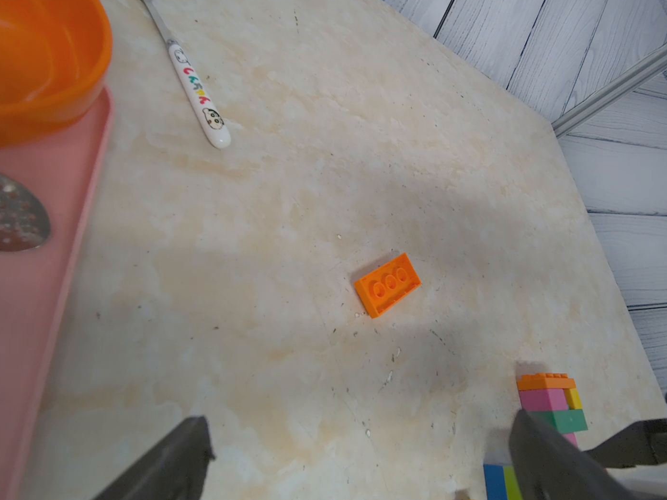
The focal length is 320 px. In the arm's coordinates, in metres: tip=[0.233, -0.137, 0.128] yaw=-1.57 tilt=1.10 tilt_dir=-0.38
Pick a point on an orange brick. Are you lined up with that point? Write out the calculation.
Orange brick: pixel (391, 282)
Going straight down, the gripper lands at: (230, 431)
Gap right in the picture ~ 0.115 m
Gap up in the picture ~ 0.106 m
Picture right, in the arm's axes = (cos(yaw), sin(yaw)) = (cos(-1.57), sin(-1.57)) = (0.001, -1.000)
Picture up, in the arm's axes = (-sin(yaw), cos(yaw)) = (1.000, 0.001)
Move = gap right * picture right + gap up * picture up = 0.115 * (0.001, -1.000) + 0.106 * (1.000, 0.001) = (0.106, -0.115) m
Goal = tip + move = (0.233, -0.137) + (0.106, -0.115) = (0.339, -0.252) m
Length of the move = sqrt(0.106**2 + (-0.115)**2) = 0.156 m
Lined up (within 0.02 m)? 0.156 >= 0.02, so no
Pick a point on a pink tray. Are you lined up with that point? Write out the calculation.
Pink tray: pixel (5, 292)
Going straight down, the gripper lands at: (230, 431)
Gap right in the picture ~ -0.112 m
Gap up in the picture ~ 0.052 m
Picture right, in the arm's axes = (cos(yaw), sin(yaw)) = (cos(-1.57), sin(-1.57)) = (0.001, -1.000)
Picture up, in the arm's axes = (-sin(yaw), cos(yaw)) = (1.000, 0.001)
Move = gap right * picture right + gap up * picture up = -0.112 * (0.001, -1.000) + 0.052 * (1.000, 0.001) = (0.052, 0.112) m
Goal = tip + move = (0.233, -0.137) + (0.052, 0.112) = (0.285, -0.025) m
Length of the move = sqrt(0.052**2 + 0.112**2) = 0.123 m
Lined up (within 0.02 m)? 0.123 >= 0.02, so no
